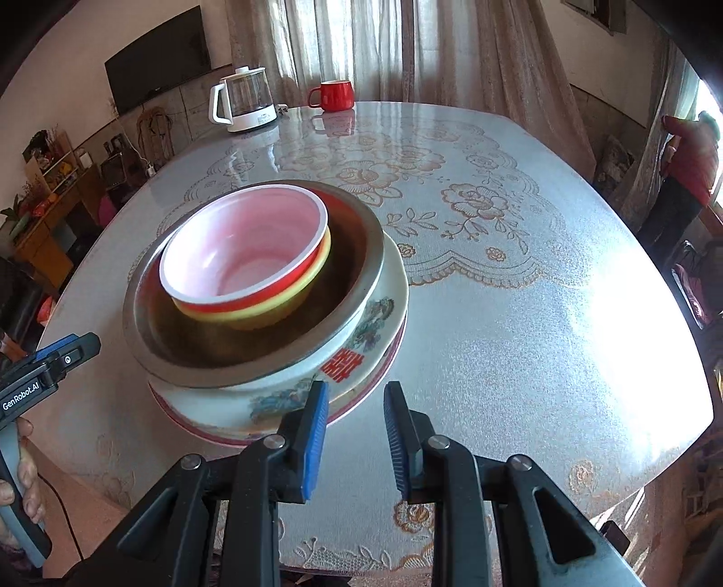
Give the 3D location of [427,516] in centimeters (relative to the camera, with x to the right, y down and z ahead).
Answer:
(4.3, 11.8, 12.9)

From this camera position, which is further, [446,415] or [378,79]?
[378,79]

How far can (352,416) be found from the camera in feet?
0.555

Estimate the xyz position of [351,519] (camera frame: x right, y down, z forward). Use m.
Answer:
(-0.002, 0.119, 0.131)

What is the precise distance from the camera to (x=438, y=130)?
477 millimetres

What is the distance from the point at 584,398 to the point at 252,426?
236 mm

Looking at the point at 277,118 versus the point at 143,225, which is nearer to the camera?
the point at 143,225

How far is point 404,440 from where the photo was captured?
7.7cm

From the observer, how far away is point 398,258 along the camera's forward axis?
7.39 inches

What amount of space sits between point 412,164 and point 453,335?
29.7cm

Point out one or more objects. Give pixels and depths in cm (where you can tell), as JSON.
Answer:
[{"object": "yellow bowl", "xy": [276, 316]}, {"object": "flowered porcelain bowl", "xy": [362, 334], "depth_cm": 15.7}, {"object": "glass kettle", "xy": [244, 104]}, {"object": "red mug", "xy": [335, 96], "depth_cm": 55.5}, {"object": "red bowl", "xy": [244, 253], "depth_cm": 20.9}, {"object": "pink-rimmed plate", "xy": [174, 409], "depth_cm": 13.3}]

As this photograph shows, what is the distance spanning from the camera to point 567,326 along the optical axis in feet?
0.643

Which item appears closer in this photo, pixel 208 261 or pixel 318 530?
pixel 318 530

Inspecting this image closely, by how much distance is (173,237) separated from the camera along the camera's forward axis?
6.47 inches

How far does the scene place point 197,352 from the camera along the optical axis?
15.6cm

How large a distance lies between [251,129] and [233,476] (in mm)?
734

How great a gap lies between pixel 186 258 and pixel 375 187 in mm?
247

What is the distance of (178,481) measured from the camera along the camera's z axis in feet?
0.173
